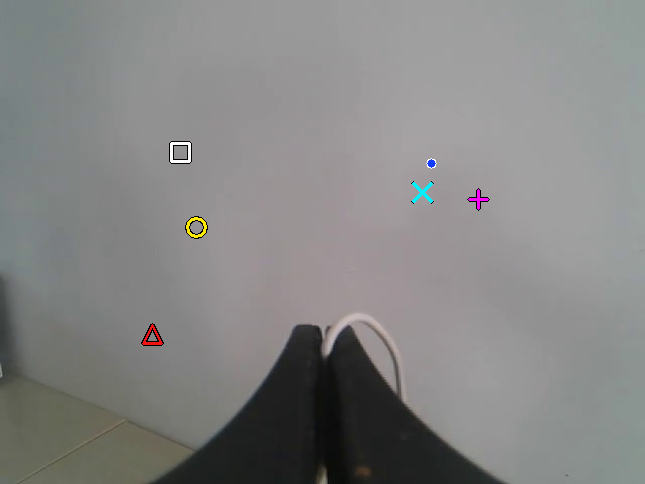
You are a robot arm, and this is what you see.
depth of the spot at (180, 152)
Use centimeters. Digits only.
70.4
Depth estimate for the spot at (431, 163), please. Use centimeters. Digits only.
52.2
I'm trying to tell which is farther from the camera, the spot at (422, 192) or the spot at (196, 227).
spot at (196, 227)
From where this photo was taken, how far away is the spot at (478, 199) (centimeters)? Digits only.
50.5
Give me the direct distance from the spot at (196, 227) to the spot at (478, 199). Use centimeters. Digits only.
40.6
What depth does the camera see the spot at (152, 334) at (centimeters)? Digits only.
83.0
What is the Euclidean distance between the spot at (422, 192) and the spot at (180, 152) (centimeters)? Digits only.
35.8
